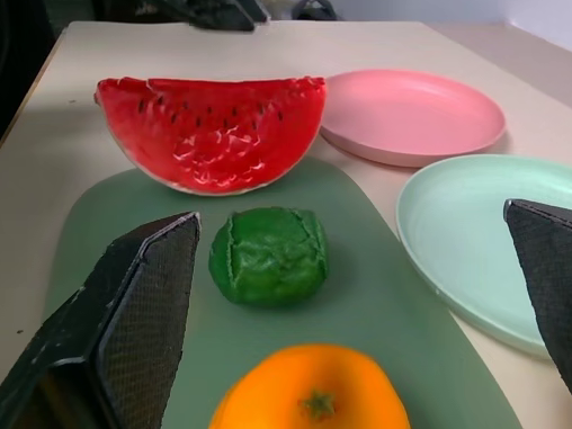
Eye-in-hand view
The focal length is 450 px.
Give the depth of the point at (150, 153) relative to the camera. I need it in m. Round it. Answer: Depth: 0.30m.
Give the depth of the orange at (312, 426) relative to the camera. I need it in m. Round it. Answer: Depth: 0.14m.
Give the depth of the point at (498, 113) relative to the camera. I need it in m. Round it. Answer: Depth: 0.43m.
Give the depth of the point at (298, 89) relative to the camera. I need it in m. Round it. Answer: Depth: 0.32m.
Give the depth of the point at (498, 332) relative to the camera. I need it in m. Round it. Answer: Depth: 0.23m.
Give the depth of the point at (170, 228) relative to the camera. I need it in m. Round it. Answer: Depth: 0.08m.
